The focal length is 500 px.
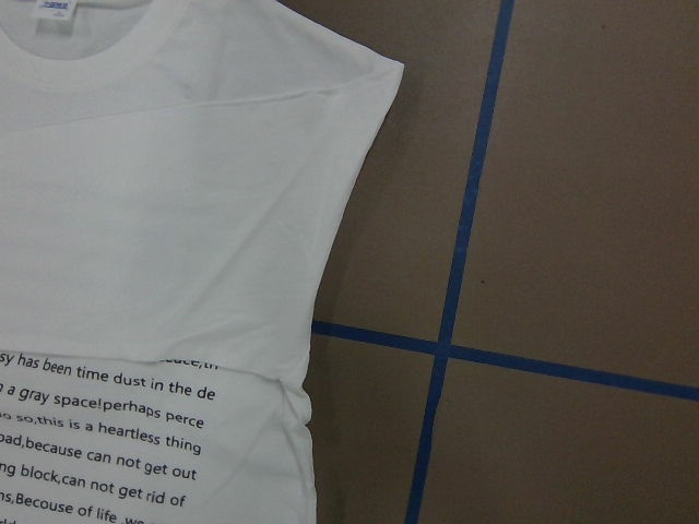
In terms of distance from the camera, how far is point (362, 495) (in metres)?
0.389

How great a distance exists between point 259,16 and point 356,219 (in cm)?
17.6

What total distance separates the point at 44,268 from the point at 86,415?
120 mm

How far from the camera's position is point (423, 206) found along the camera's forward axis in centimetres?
38.9

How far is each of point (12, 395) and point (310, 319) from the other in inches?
9.48

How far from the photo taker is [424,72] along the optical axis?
38.9 centimetres

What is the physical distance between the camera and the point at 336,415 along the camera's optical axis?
0.390 m

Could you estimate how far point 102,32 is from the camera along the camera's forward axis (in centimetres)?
39.7

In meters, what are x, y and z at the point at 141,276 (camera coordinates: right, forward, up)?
(-0.163, 0.393, -0.013)

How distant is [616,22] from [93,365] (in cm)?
48.1

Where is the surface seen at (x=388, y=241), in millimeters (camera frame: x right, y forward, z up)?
(29, 390, 14)

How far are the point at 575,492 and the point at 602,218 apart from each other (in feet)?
0.690

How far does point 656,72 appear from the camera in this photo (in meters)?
0.384

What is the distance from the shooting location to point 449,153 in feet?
1.275

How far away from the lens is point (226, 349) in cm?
38.6

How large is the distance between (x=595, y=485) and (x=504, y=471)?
0.231ft

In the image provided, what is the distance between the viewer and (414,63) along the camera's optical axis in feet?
1.279

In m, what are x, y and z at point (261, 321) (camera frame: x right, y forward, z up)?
(-0.068, 0.383, -0.046)
